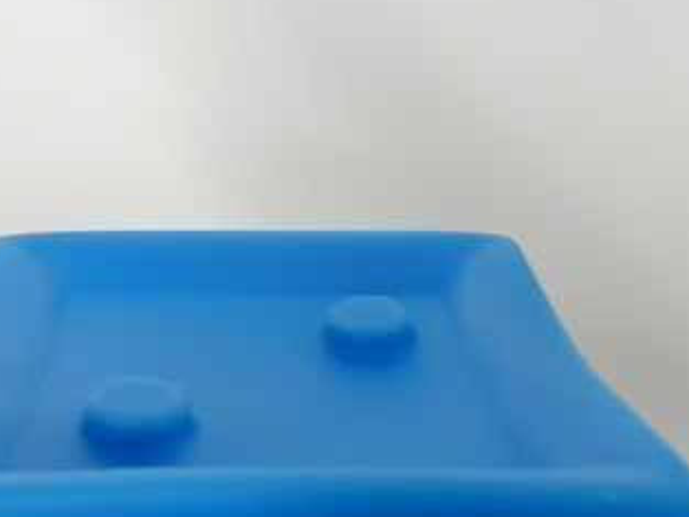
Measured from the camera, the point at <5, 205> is 224 millimeters away.
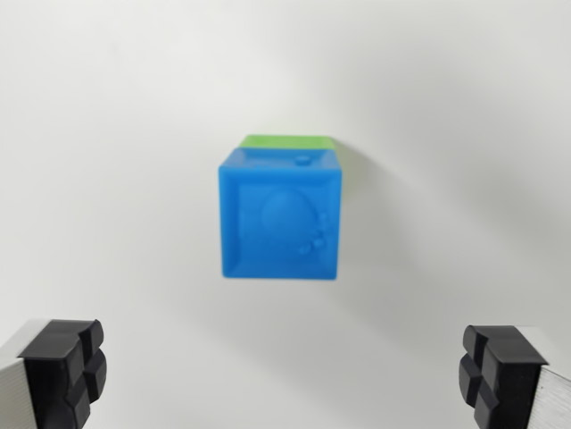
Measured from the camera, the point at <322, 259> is 208 millimeters away.
